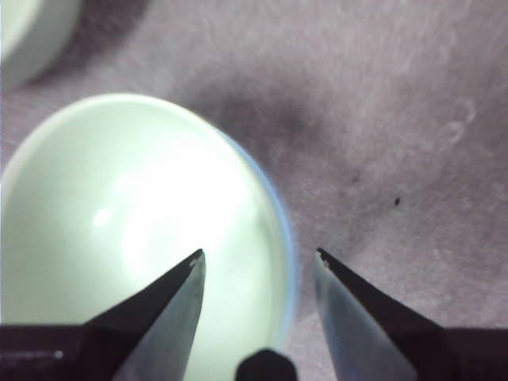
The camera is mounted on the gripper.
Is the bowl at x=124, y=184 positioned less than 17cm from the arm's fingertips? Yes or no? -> Yes
